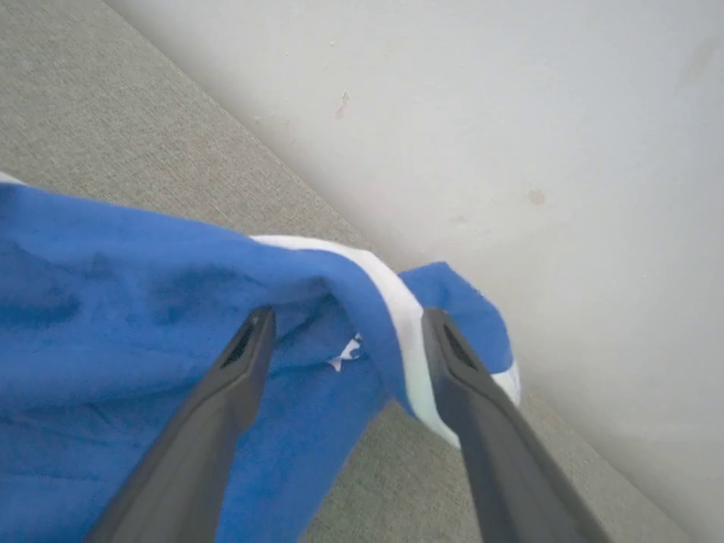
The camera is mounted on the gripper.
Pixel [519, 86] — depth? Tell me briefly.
Roughly 19.5cm from the viewpoint.
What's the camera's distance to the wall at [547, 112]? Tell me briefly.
Roughly 19.5cm.
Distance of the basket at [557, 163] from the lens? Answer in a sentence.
This photo doesn't show any basket.
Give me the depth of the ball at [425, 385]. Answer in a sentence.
There isn't a ball in this view.
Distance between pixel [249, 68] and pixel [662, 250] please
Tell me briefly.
Approximately 28.9cm.
